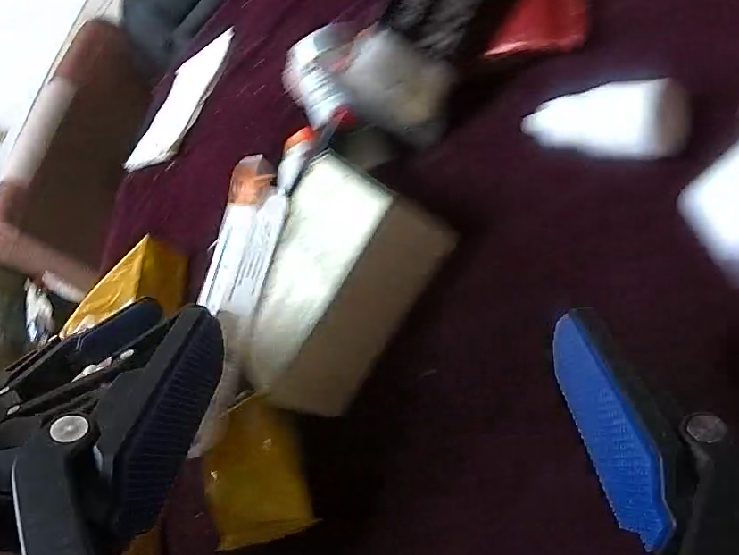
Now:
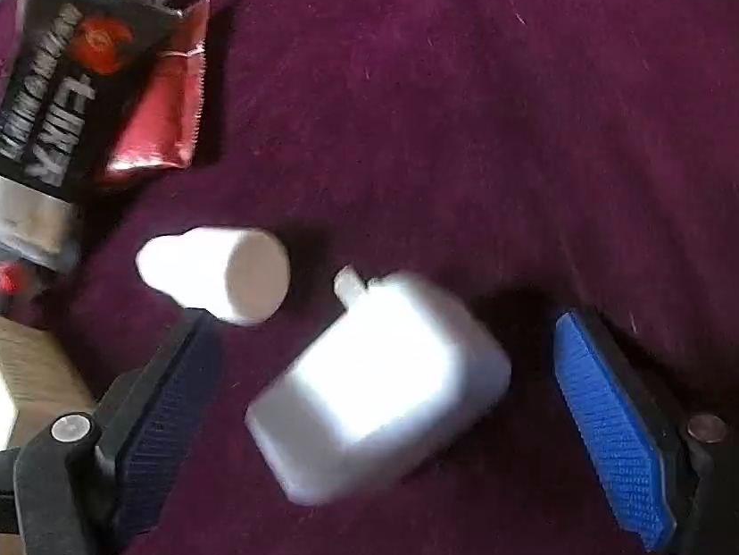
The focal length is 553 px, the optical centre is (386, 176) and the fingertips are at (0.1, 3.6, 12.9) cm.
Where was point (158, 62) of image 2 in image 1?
out of view
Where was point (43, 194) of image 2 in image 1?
[431, 61]
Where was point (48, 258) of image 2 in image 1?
[414, 126]
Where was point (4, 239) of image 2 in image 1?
[378, 103]
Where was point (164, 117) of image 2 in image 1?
[544, 12]
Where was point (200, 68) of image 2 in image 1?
out of view
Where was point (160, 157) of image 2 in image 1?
[543, 42]
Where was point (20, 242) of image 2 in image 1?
[395, 106]
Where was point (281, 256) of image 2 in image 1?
[688, 105]
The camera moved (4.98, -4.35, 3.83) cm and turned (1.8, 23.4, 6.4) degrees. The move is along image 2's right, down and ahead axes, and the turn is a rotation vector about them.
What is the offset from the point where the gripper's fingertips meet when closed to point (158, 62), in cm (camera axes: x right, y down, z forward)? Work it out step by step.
In image 1: out of view, so can't triangulate
Depth ~ 20.0 cm
Right of the camera ~ -8.9 cm
Down from the camera ~ -4.5 cm
Offset = (right, down, depth) - fingertips = (-8.9, -4.5, 20.0) - (0.1, 3.6, 12.9) = (-9.0, -8.1, 7.1) cm
If I closed now, would that point be between the fingertips? no
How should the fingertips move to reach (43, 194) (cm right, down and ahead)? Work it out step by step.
In image 1: (431, 61)
Lens distortion: too large to triangulate
Depth ~ 17.6 cm
Right of the camera ~ -12.7 cm
Down from the camera ~ 0.7 cm
Offset = (right, down, depth) - fingertips = (-12.7, 0.7, 17.6) - (0.1, 3.6, 12.9) = (-12.8, -2.9, 4.7) cm
If I closed now, would that point be between the fingertips? no
